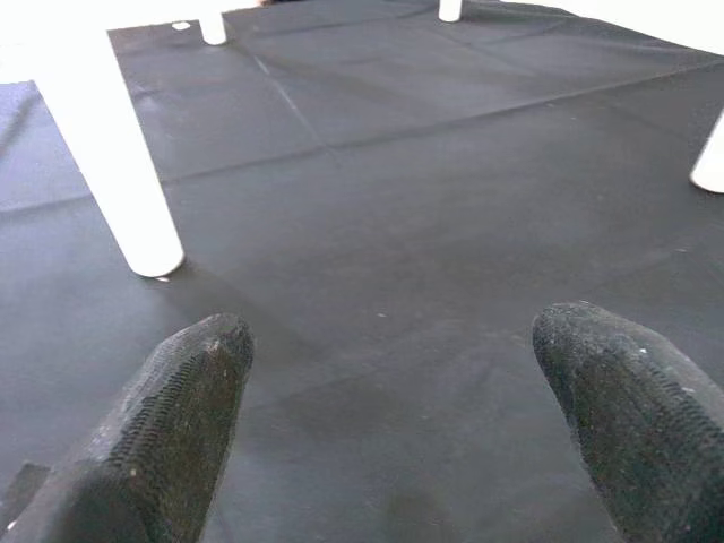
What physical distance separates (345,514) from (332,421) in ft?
0.13

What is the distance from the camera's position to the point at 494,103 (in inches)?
17.85

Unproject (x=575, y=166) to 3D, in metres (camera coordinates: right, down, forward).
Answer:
(0.164, -0.082, 0.361)

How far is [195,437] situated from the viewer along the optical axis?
0.236 feet

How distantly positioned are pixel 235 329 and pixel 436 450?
136 millimetres

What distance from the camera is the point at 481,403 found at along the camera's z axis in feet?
0.70

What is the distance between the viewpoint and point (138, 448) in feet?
0.20

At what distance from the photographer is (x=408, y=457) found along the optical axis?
0.644ft

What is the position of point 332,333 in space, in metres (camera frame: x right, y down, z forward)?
(-0.018, 0.033, 0.245)

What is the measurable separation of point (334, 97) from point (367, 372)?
336 millimetres

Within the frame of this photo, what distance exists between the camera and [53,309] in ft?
0.88

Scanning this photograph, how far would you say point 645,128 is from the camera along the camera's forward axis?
40.8 centimetres

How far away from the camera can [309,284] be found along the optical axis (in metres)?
0.27

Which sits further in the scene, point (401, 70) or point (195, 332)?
point (401, 70)

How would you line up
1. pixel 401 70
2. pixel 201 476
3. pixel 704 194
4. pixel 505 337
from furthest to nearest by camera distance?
pixel 401 70
pixel 704 194
pixel 505 337
pixel 201 476

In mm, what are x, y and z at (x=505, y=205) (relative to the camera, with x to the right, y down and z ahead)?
(98, -47, 325)

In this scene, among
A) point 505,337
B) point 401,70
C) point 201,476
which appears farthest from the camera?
point 401,70

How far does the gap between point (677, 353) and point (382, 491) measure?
144 millimetres

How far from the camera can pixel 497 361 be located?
23.0cm

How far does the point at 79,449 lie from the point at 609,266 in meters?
0.28

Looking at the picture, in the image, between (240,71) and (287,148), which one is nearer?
(287,148)

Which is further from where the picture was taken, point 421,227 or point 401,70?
point 401,70

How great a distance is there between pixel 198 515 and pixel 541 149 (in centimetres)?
38.1
